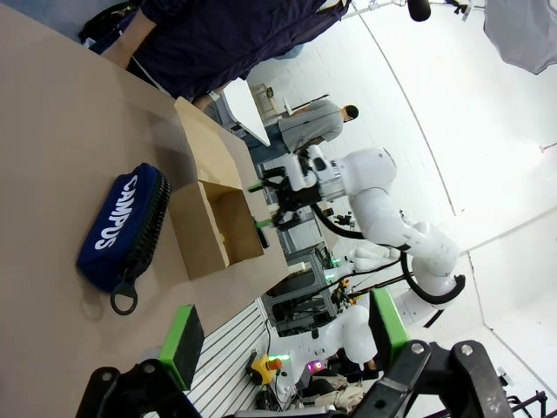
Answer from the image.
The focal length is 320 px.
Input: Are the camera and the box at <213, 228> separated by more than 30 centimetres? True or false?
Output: true
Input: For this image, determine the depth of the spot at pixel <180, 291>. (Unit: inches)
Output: 22.1 inches
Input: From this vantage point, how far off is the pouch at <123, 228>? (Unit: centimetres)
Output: 37.5 centimetres
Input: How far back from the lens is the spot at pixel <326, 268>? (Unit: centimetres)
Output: 281.1 centimetres
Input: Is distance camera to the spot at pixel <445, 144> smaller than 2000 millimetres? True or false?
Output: false
